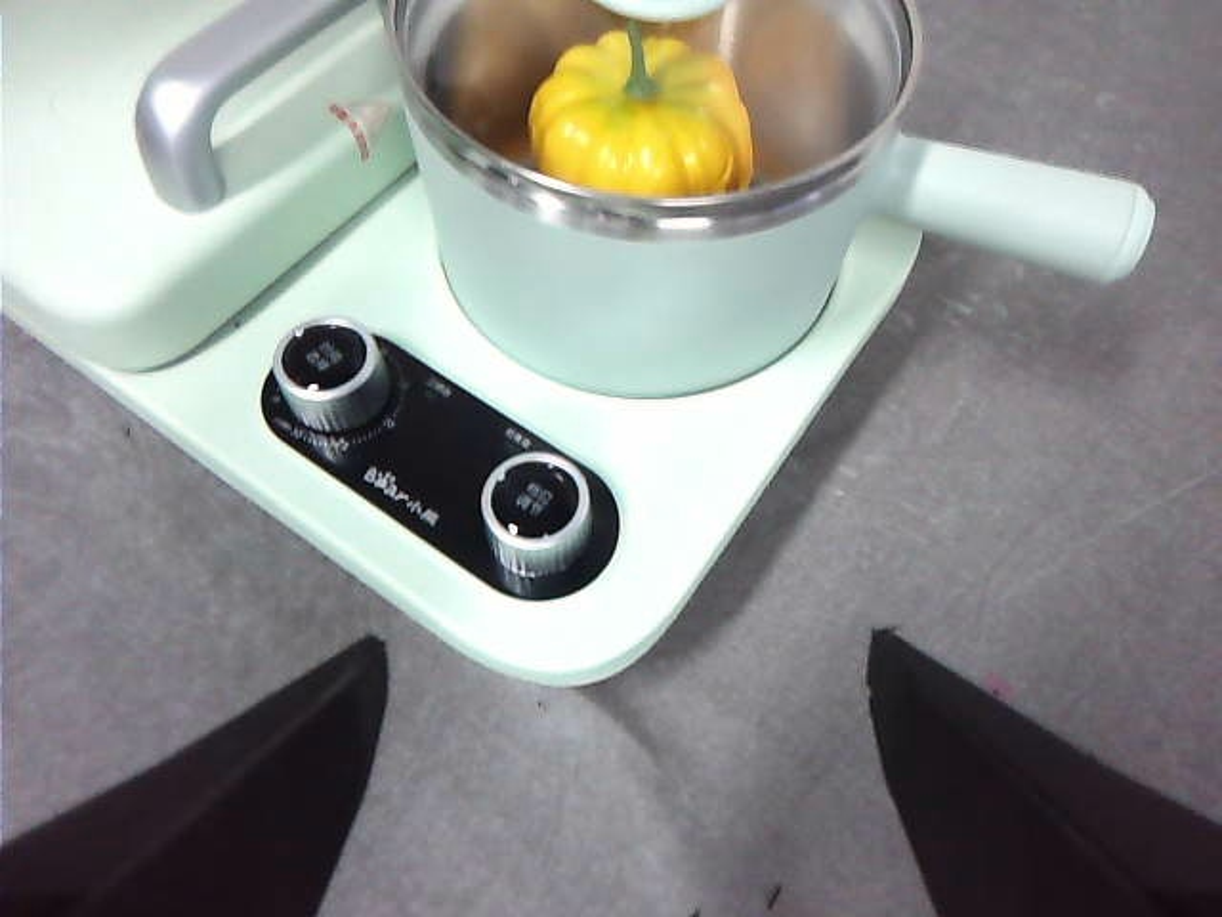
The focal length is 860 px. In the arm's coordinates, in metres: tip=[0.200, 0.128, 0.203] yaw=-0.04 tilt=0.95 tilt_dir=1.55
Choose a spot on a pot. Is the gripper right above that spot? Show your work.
Pot: at (642, 297)
Where the gripper would land: (632, 863)
Gap right in the image ≈ 0.003 m
Gap up in the image ≈ 0.135 m
Image right, in the arm's axes = (cos(yaw), sin(yaw)) = (cos(-0.04), sin(-0.04)) = (0.999, -0.040)
Image up, in the arm's axes = (-sin(yaw), cos(yaw)) = (0.040, 0.999)
Move = gap right × image right + gap up × image up = 0.003 × (0.999, -0.040) + 0.135 × (0.040, 0.999) = (0.008, 0.135) m
New position = tip + move = (0.200, 0.128) + (0.008, 0.135) = (0.208, 0.263) m
Length of the move = √(0.008² + 0.135²) = 0.135 m
Lined up (within 0.02 m)? 0.135 ≥ 0.02, so no
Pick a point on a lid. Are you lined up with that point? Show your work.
Lid: at (125, 277)
Where the gripper would land: (632, 863)
Gap right in the image ≈ -0.161 m
Gap up in the image ≈ 0.154 m
Image right, in the arm's axes = (cos(yaw), sin(yaw)) = (cos(-0.04), sin(-0.04)) = (0.999, -0.040)
Image up, in the arm's axes = (-sin(yaw), cos(yaw)) = (0.040, 0.999)
Move = gap right × image right + gap up × image up = -0.161 × (0.999, -0.040) + 0.154 × (0.040, 0.999) = (-0.155, 0.160) m
New position = tip + move = (0.200, 0.128) + (-0.155, 0.160) = (0.045, 0.288) m
Length of the move = √((-0.155)² + 0.160²) = 0.223 m
Lined up (within 0.02 m)? 0.223 ≥ 0.02, so no
